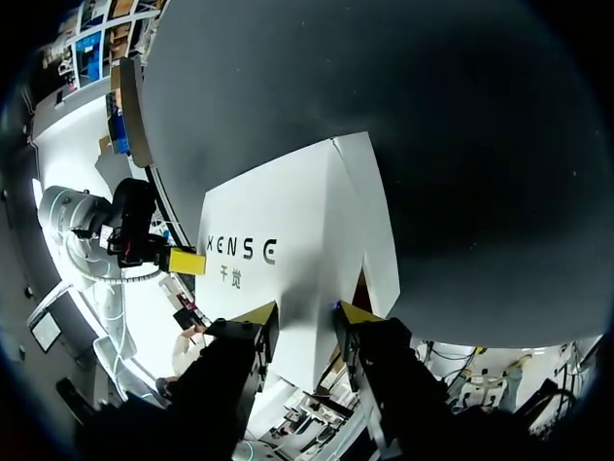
> hey which is further back, pixel (162, 196) or pixel (456, 243)
Reply in plain English.
Pixel (162, 196) lies farther out.
> Give the 3D distance separating the box located at (296, 252) and pixel (456, 243). Give it in centimetres. Reply in plain English.
It comes to 10.6 cm.
> How far is pixel (224, 325) to pixel (154, 351) in centimetres? Reply in plain English.
approx 387.2 cm
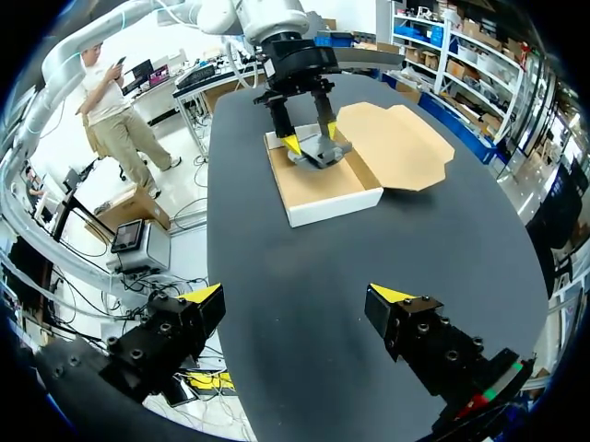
> hey which is further back, pixel (363, 332) or the box located at (323, 189)
Reply in plain English.
The box located at (323, 189) lies farther out.
> Give the 3D distance separating the box located at (323, 189) and pixel (347, 226). Give it in centimetres. Reply in plain English.
It comes to 7.7 cm.
> How far is pixel (450, 200) to pixel (227, 294) in centimetres? Reply in plain English.
approx 40.6 cm
